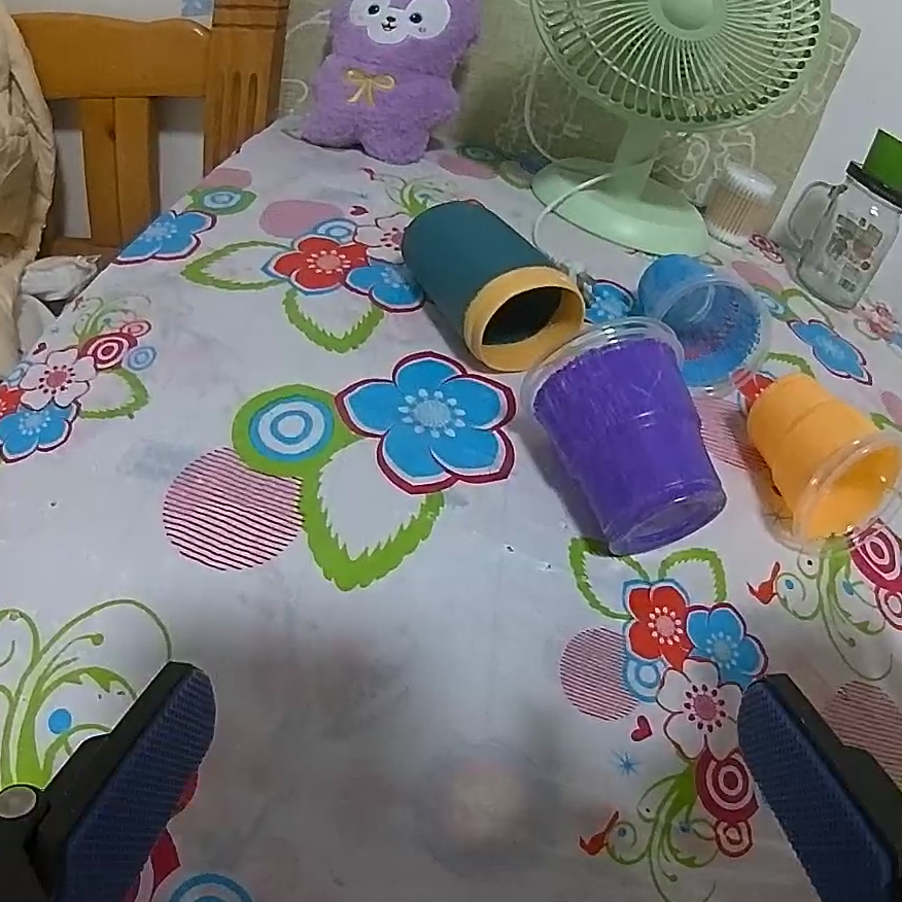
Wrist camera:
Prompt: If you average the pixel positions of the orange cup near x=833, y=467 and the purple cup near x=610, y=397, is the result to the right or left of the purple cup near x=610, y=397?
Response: Right

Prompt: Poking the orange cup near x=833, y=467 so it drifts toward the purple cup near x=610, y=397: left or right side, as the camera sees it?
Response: Right

